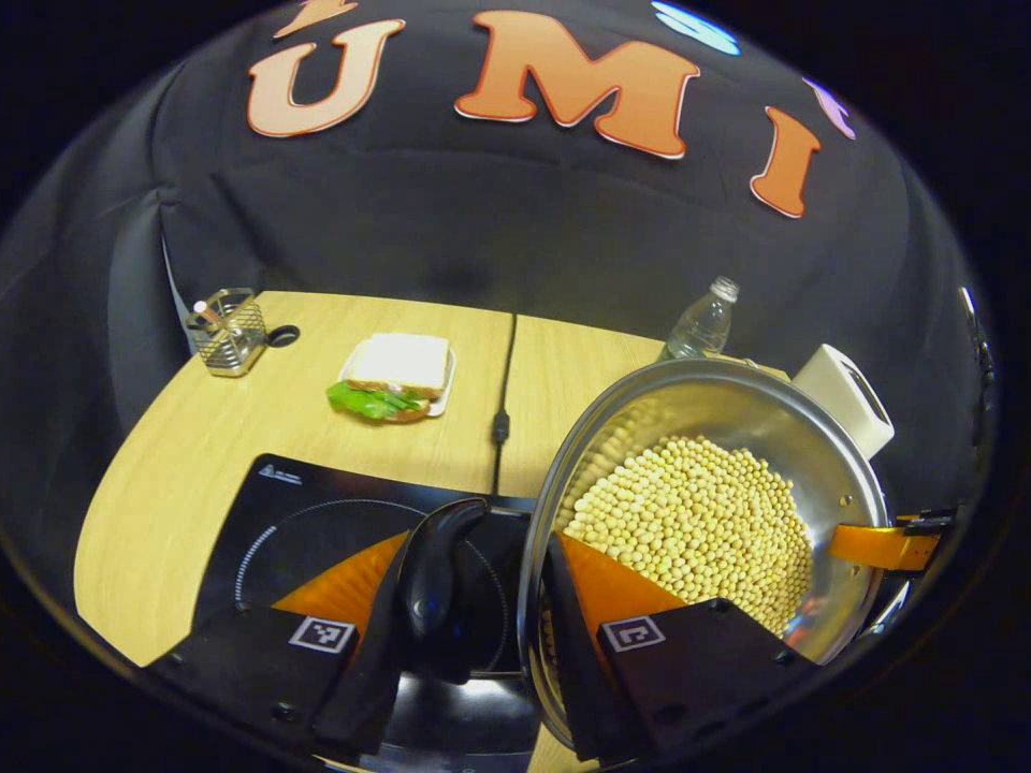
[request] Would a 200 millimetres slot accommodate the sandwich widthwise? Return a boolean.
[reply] true
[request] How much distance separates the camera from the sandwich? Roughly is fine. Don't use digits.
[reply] three hundred sixty-four millimetres
